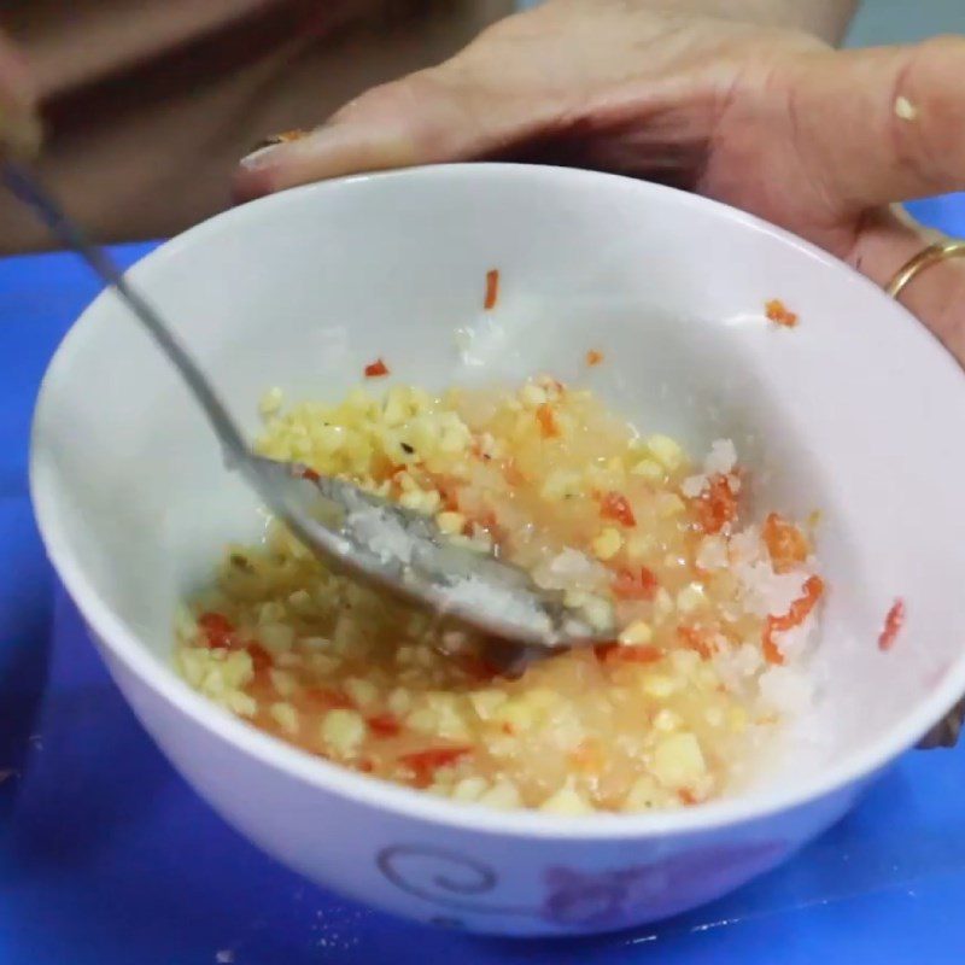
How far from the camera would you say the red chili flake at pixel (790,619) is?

23.2 centimeters

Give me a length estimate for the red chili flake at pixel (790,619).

1.2 centimeters

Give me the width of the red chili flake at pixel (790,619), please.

0.4 centimeters

